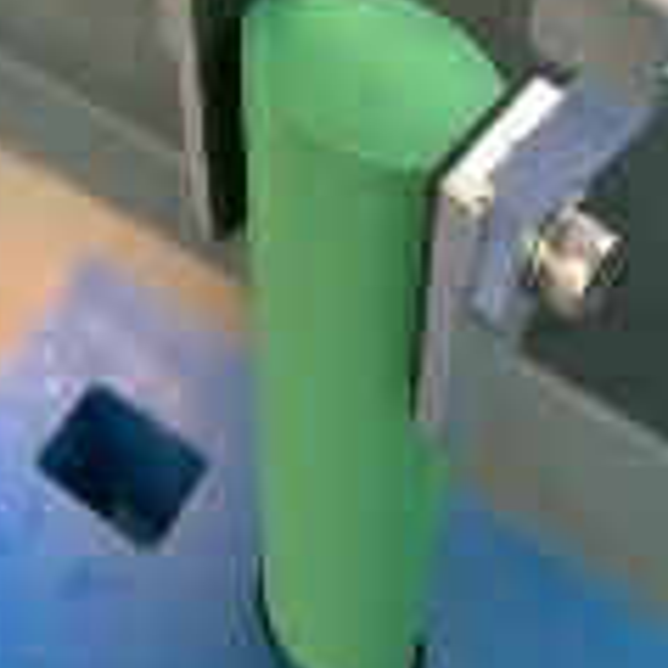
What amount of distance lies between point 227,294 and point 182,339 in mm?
81

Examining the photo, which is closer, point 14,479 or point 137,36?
point 14,479

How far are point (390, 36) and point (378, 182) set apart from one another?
0.024 metres

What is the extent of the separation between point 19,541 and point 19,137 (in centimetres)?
19.7

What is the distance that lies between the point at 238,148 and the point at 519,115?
51 mm

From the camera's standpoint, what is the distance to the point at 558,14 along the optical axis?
11.4 cm

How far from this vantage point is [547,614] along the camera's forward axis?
22.8 cm

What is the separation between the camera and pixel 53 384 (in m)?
0.255

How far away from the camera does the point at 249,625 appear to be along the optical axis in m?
0.221

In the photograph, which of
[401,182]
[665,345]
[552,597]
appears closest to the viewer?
[401,182]

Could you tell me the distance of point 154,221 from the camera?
0.365 metres

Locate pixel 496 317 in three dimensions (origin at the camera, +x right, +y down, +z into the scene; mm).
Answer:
(22, -1, 119)

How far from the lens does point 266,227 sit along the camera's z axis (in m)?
0.137

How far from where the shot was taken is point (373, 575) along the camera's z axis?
17.0cm

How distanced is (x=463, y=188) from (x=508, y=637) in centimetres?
13.5

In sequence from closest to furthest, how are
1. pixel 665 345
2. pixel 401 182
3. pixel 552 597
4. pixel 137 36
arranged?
pixel 401 182, pixel 552 597, pixel 665 345, pixel 137 36

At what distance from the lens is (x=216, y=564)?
0.228 m

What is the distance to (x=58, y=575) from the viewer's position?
0.223 metres

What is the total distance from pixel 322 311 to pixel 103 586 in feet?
0.381

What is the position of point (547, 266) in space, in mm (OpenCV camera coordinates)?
(27, -6, 113)

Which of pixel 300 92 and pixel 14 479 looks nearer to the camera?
pixel 300 92

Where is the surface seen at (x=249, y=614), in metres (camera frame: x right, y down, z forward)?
(-0.022, 0.055, 0.222)

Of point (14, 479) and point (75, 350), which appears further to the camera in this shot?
point (75, 350)
